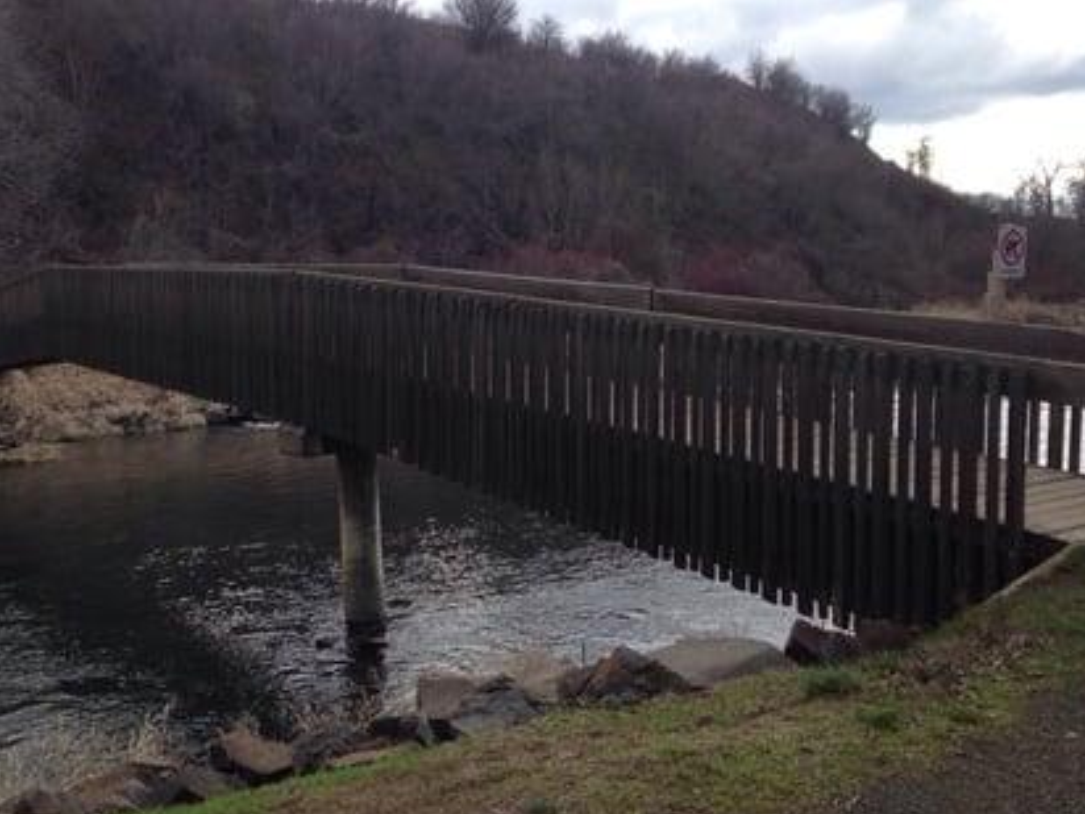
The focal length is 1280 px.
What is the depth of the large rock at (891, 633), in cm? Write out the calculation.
Endpoints: (855, 632), (920, 632)
True size ≈ 36.4 cm
Size in pixels = 920 − 855 = 65 px
Distance from the camera = focal length × true size ÷ size in pixels = 1280 × 36.4 ÷ 65 = 716.8 cm
